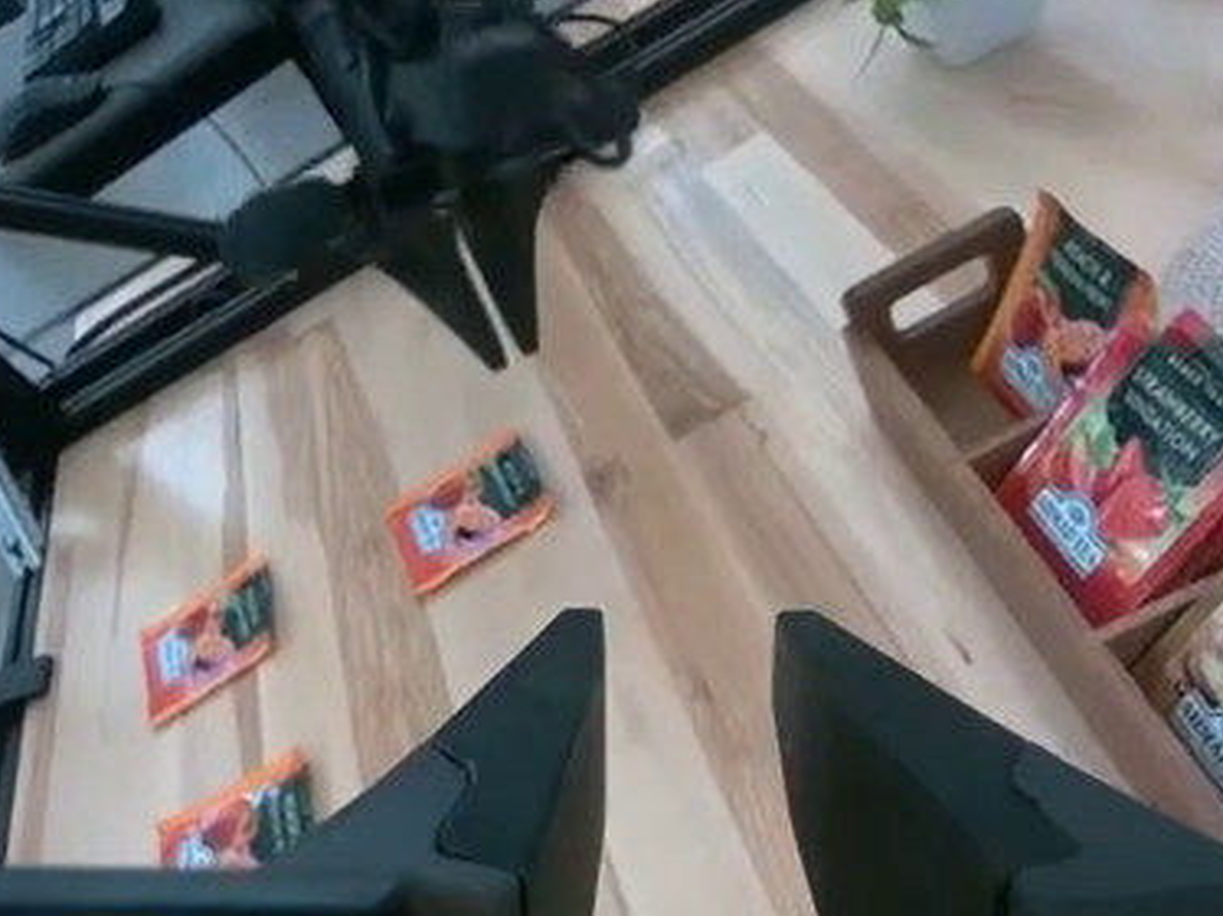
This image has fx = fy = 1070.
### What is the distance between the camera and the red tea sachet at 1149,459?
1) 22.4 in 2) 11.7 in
2)

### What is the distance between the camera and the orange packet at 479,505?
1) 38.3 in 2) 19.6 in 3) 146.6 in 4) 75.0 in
2)

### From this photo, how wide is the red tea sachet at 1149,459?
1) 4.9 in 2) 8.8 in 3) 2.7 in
3)

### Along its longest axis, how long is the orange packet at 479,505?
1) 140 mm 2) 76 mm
2)

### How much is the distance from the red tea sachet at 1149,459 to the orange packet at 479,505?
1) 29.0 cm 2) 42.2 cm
1)

